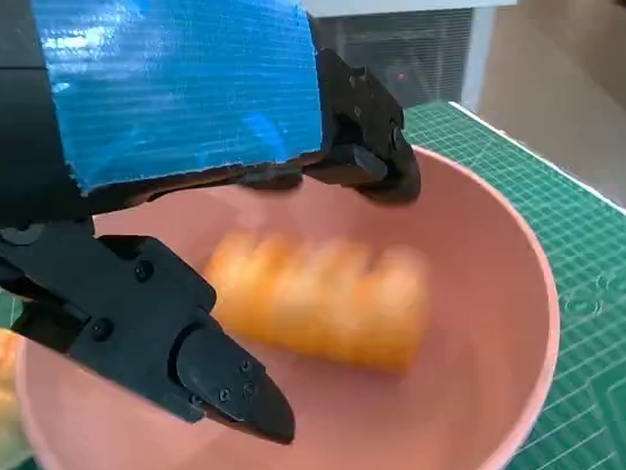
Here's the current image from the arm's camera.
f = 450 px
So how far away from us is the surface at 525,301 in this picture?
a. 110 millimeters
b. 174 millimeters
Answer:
b.
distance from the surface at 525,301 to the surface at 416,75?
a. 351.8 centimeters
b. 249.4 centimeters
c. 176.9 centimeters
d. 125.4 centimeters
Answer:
d.
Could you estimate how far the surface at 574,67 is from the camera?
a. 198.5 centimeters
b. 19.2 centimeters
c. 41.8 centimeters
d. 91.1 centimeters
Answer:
a.
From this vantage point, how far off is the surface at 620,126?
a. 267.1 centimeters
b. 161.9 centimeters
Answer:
b.
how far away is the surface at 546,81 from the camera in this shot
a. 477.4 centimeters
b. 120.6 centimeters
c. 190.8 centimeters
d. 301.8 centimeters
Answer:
c.
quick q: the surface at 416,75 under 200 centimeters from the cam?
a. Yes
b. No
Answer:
a.
